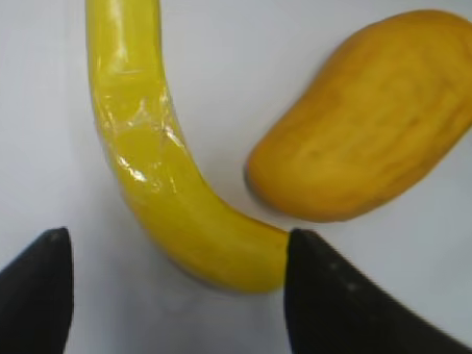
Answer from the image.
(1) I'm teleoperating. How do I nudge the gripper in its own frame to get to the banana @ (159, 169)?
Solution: left by 0.7cm, down by 2.7cm and forward by 10.7cm
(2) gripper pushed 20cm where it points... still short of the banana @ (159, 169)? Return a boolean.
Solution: false
